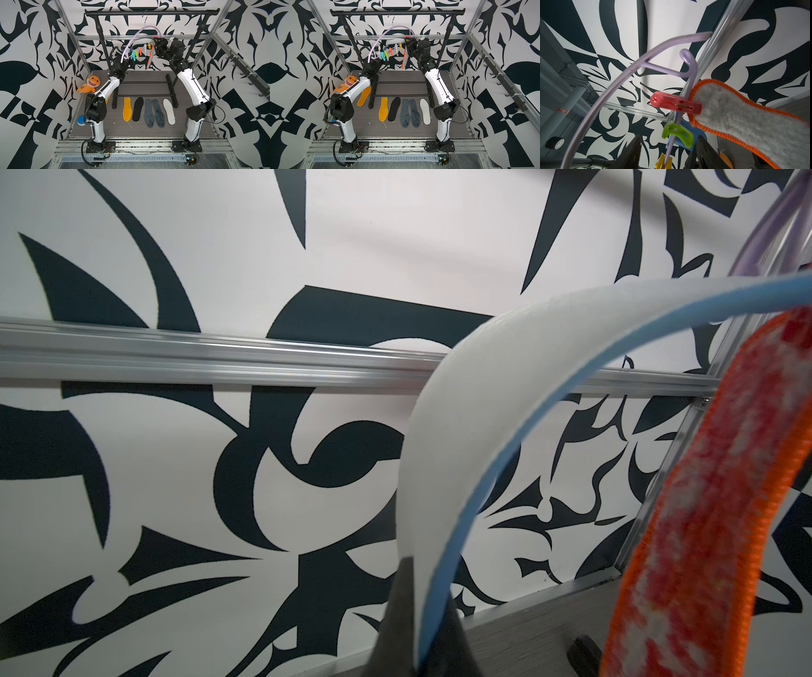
Prompt: By how much does the camera's distance to point (584,407) exceed its distance to point (123,585)?
Response: Something like 15cm.

Prompt: what is distance between point (263,218) and point (584,407)
Response: ~46cm

Prompt: Find the distance between point (263,218) and the camera.
Response: Depth: 22cm.

Prompt: Which sits in front relative to the camera, point (163,246) or point (321,528)?
Response: Point (163,246) is in front.

